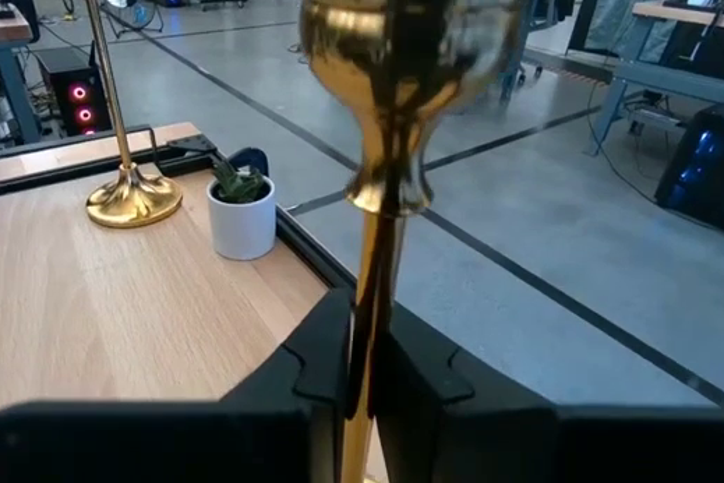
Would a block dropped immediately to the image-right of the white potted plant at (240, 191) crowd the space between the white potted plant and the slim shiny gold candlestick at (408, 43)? yes
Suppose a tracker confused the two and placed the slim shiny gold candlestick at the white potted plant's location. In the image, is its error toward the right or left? left
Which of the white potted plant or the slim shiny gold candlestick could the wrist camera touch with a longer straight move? the white potted plant
